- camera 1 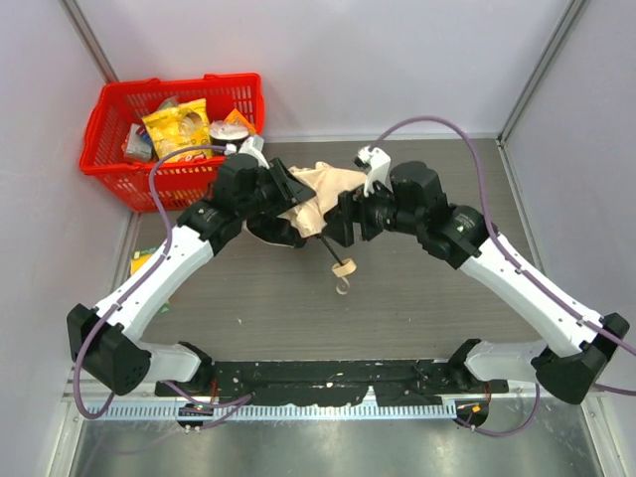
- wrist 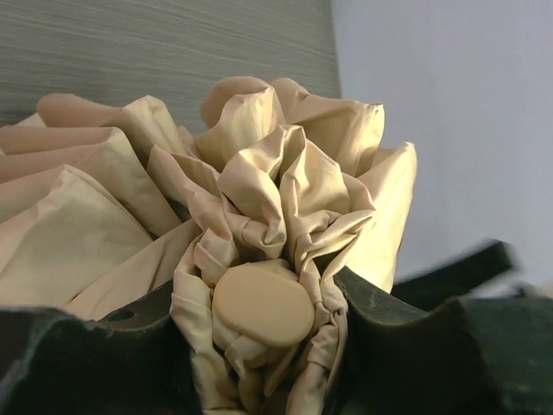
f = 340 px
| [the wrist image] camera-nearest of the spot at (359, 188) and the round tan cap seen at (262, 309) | The round tan cap seen at (262, 309). |
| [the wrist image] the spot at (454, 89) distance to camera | 25.2 in. |
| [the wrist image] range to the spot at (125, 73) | 15.2 in. |
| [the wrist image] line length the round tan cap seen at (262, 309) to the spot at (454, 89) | 27.6 in. |
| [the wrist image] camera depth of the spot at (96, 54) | 14.2 in. |
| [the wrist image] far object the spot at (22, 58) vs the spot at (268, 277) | The spot at (22, 58). |
